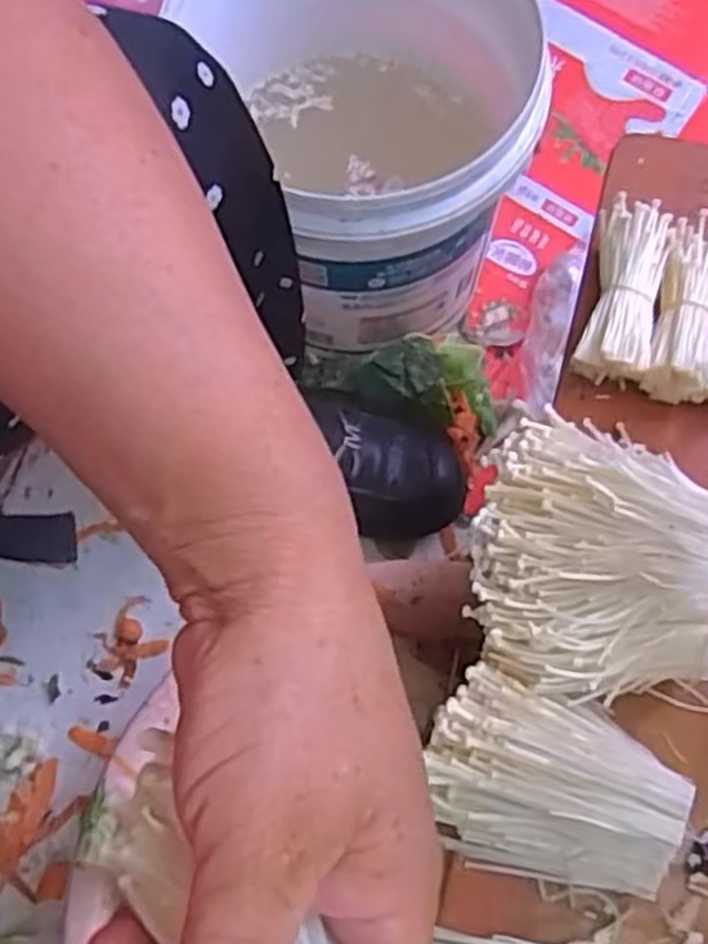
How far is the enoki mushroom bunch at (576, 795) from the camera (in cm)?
39.3
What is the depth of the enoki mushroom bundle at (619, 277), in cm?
50.5
